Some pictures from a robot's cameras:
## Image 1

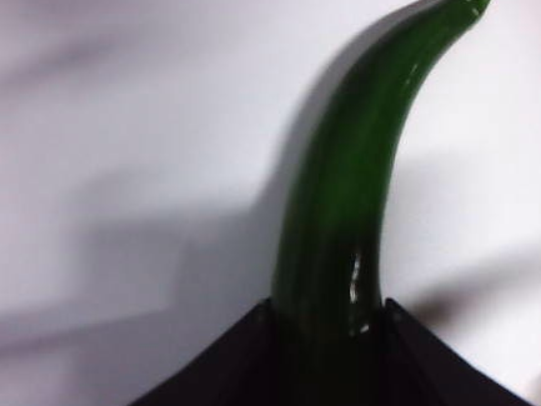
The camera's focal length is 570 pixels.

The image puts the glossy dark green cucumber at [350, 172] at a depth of 12.8 cm.
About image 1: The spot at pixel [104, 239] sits 15.3 cm from the camera.
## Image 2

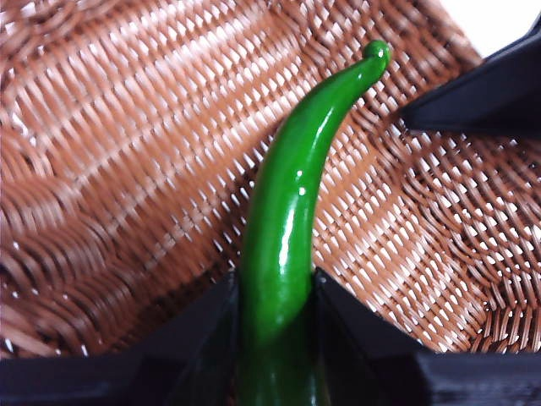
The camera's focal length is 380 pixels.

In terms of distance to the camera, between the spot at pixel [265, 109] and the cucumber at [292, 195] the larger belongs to the spot at pixel [265, 109].
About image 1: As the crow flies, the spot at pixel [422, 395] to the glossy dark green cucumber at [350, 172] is 5.4 cm.
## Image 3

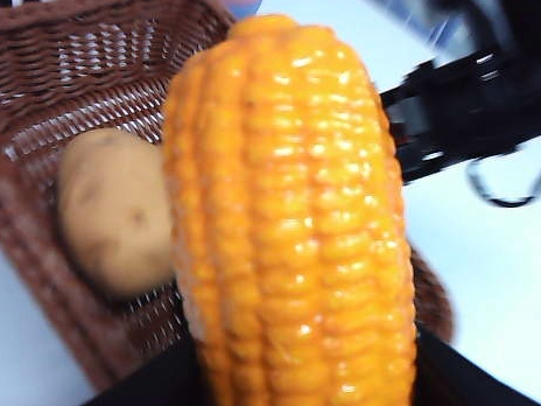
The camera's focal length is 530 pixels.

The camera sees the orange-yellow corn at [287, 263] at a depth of 8.7 cm.
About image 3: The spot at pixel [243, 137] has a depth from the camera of 9.0 cm.
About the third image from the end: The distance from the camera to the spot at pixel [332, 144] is 13.2 cm.
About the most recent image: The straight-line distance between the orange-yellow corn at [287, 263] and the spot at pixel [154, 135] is 33.2 cm.
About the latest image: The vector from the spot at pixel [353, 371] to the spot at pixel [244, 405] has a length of 2.1 cm.
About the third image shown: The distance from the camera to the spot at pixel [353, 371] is 9.0 cm.
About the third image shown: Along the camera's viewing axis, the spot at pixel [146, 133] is 40.1 cm out.
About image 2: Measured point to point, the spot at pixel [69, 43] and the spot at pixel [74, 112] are 3.1 cm apart.
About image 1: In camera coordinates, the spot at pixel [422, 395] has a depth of 9.1 cm.
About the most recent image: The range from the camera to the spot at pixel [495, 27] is 27.1 cm.
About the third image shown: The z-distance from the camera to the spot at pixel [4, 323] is 40.0 cm.
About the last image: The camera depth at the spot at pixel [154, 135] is 40.2 cm.
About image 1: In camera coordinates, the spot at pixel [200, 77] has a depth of 15.6 cm.
